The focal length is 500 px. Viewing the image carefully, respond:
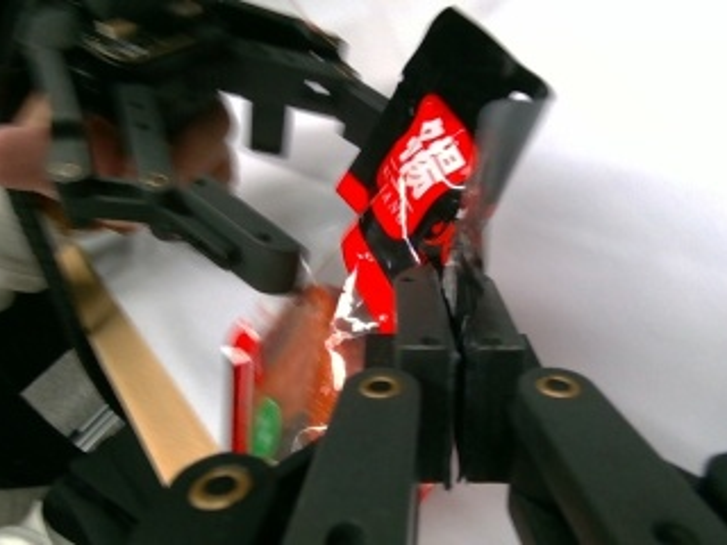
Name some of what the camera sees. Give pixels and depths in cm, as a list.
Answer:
- packet [419,180]: 11.9 cm

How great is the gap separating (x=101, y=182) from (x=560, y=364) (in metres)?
0.14

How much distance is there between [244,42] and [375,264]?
0.12 m

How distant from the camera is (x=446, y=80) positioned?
0.379ft

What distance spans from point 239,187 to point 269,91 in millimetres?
116

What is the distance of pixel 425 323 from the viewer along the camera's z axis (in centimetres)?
8.2

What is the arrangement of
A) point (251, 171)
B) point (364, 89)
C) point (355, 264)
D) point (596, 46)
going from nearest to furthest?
point (355, 264)
point (364, 89)
point (596, 46)
point (251, 171)

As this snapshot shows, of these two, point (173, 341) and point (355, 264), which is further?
point (173, 341)

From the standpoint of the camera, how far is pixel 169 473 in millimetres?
187

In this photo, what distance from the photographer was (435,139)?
116 mm

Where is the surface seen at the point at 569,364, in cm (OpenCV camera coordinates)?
(6.1, 2.7, 14.2)

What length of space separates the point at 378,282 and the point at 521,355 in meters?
0.06

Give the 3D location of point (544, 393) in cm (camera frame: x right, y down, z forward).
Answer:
(2.5, 1.7, 6.6)

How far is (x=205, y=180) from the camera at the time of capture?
0.15 metres

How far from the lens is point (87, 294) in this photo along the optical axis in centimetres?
30.3

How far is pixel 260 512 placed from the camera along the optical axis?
0.174ft

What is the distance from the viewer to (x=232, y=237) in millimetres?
142

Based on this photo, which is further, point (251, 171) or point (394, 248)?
point (251, 171)
